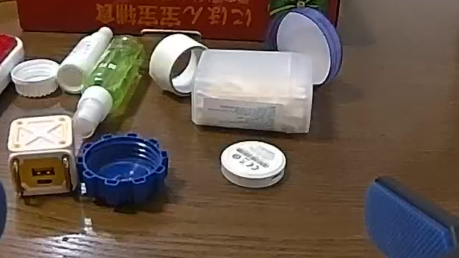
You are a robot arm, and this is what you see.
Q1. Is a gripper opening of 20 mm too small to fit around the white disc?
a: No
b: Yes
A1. b

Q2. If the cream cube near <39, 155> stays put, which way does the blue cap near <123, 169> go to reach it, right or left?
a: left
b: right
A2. a

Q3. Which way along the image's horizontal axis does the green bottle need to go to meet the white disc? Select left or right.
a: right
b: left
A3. a

